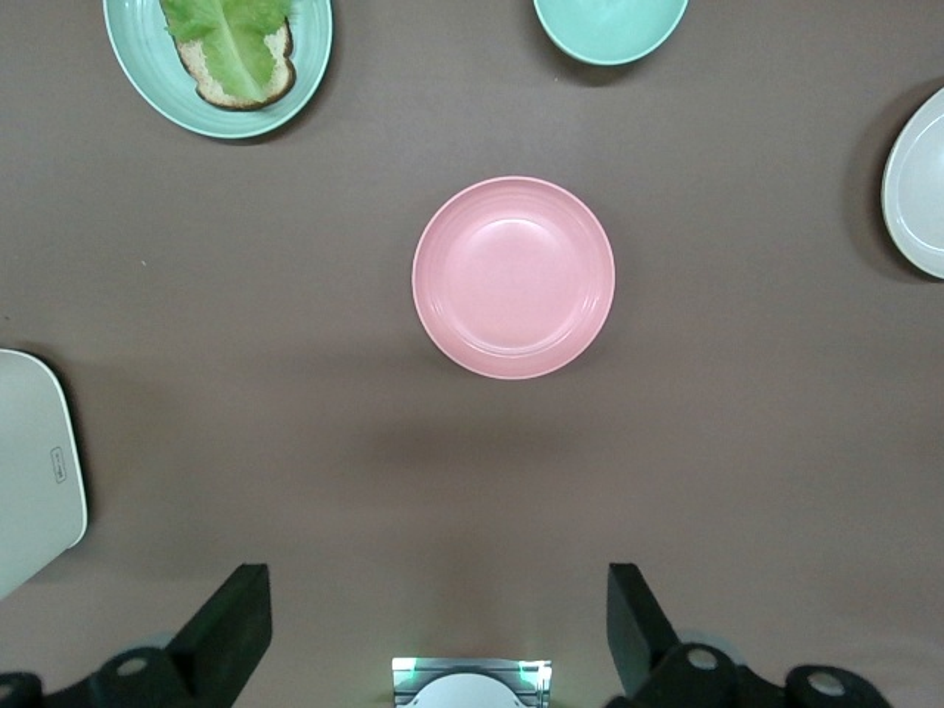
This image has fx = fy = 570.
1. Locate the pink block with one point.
No pink block visible.
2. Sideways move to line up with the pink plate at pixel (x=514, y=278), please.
Right 1.9 inches.
